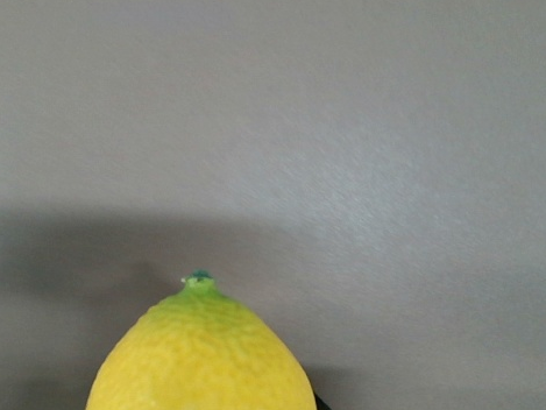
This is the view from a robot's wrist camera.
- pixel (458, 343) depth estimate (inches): 7.0
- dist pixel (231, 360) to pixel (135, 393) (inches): 0.8
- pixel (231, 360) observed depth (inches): 3.9
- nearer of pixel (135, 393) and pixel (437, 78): pixel (135, 393)
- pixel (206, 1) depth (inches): 6.9
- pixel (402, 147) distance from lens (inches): 7.0
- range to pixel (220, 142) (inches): 6.8
